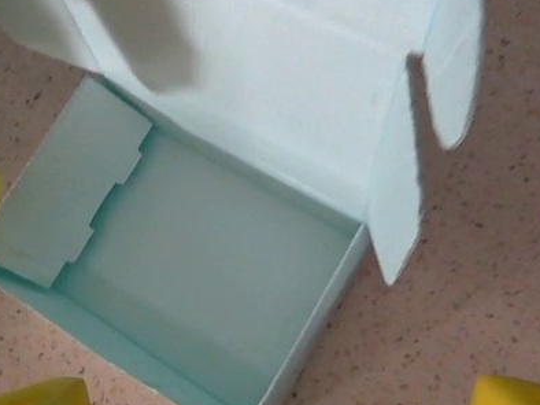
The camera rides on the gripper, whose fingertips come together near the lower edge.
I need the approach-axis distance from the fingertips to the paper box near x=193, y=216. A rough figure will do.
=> 7 in.
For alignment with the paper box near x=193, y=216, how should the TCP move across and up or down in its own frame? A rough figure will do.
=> Left by 2 in and down by 2 in.
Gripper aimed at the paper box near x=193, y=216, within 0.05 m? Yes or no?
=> No.
